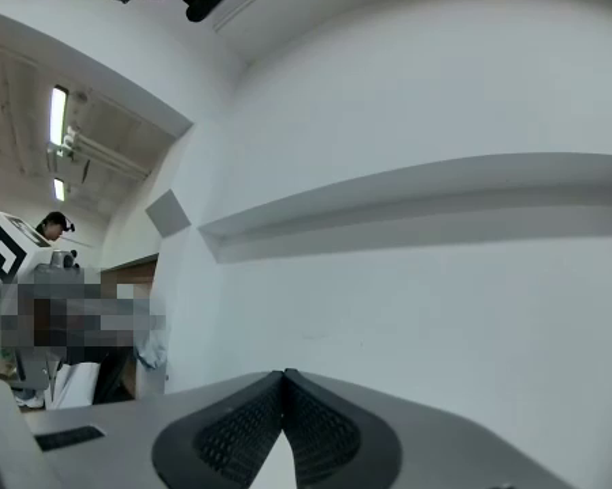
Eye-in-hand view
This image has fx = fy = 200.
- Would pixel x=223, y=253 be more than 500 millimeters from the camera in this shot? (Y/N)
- Y
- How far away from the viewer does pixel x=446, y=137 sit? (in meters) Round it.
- 0.45 meters
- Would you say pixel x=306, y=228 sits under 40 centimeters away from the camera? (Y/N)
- N
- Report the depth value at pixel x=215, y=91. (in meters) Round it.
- 1.29 meters
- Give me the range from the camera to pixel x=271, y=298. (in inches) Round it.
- 30 inches
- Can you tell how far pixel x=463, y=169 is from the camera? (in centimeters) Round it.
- 45 centimeters
